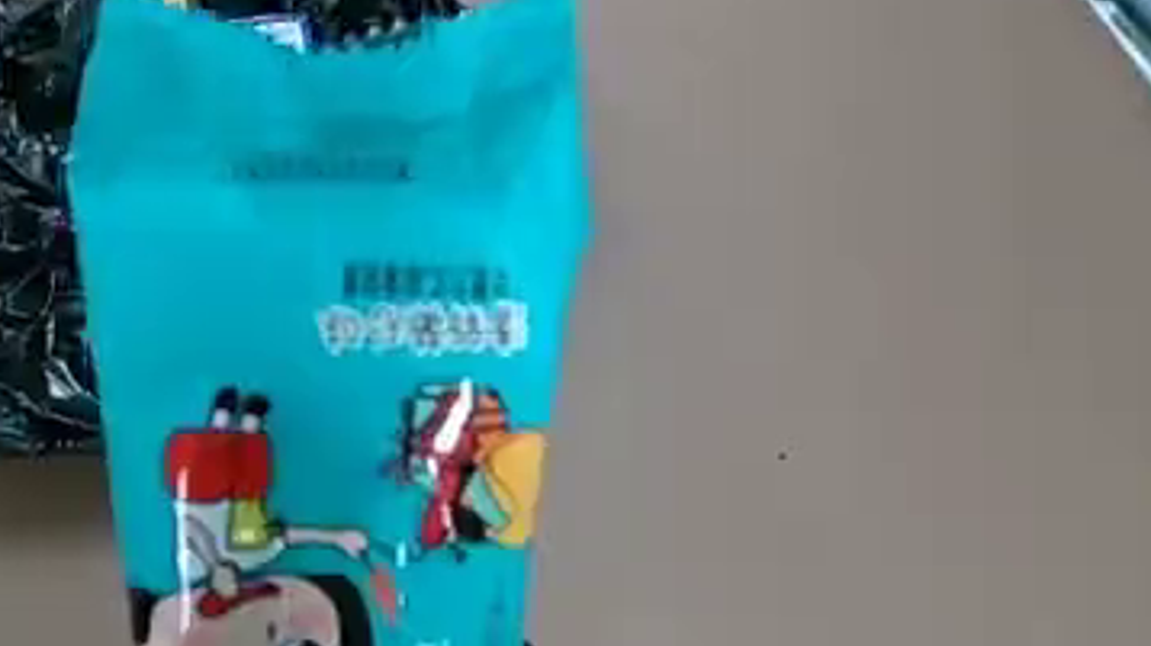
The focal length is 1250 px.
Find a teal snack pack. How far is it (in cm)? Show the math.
Location: (332, 239)
Endpoints: (118, 512), (535, 503)
Size in the image = √((535 − 118)² + (512 − 503)²) = 417 px
Physical size ≈ 3.8 cm
Depth = focal length × physical size ÷ size in the image = 1250 × 3.8 ÷ 417 = 11.4 cm
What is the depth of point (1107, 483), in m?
0.584
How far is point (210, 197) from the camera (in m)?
0.112
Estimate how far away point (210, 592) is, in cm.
11.4
